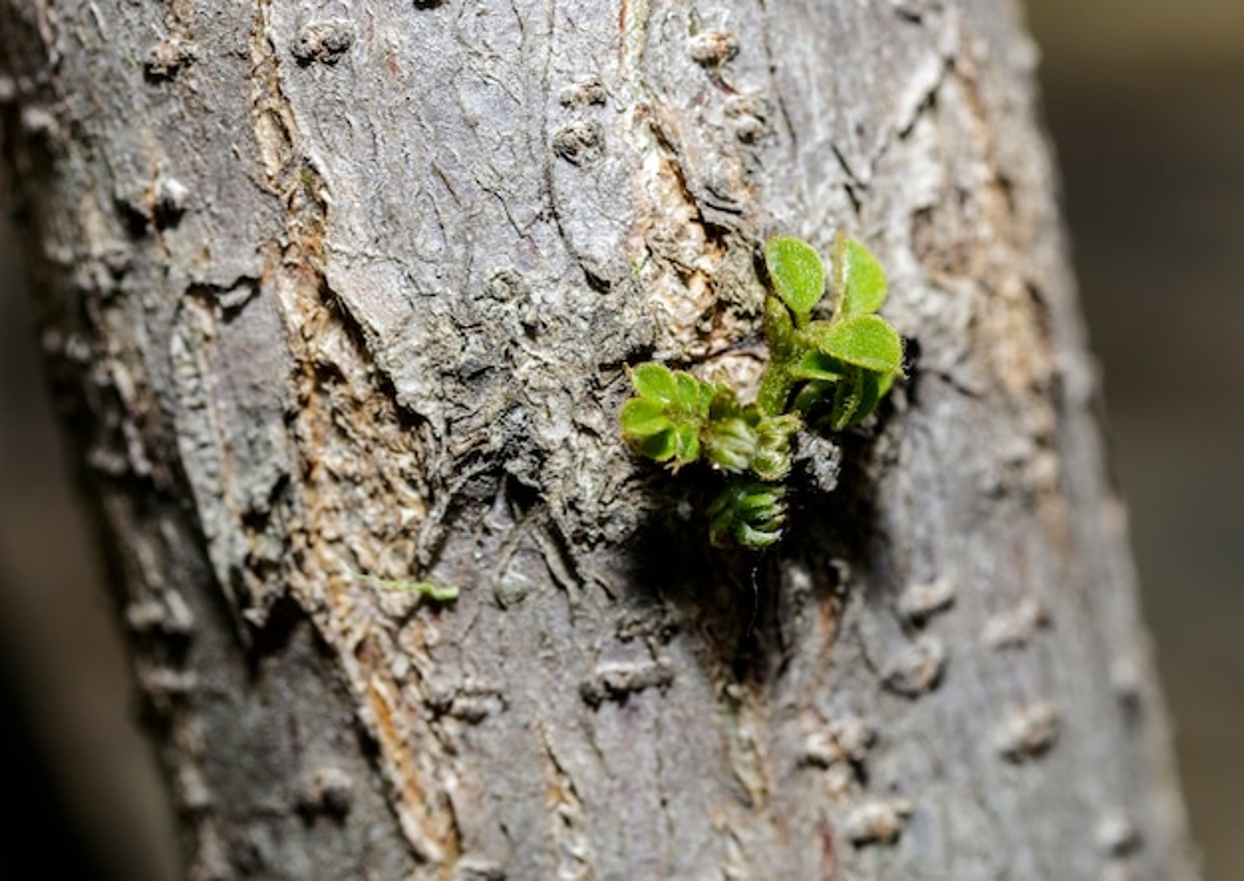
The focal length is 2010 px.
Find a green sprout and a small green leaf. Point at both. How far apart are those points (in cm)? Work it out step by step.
Green sprout: pixel (785, 392), depth ~ 15.4 cm
Small green leaf: pixel (857, 279), depth ~ 15.7 cm
Gap in the image plane ~ 1.1 cm
Depth gap = 15.7 - 15.4 = 0.3 cm
Distance = sqrt(gap in the image plane**2 + depth gap**2) = sqrt(1.1**2 + 0.3**2) = 1.1 cm
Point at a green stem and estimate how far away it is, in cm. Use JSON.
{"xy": [777, 358], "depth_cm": 15.4}
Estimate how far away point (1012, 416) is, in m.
0.18
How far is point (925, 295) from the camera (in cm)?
16.9
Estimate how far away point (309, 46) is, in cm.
15.3
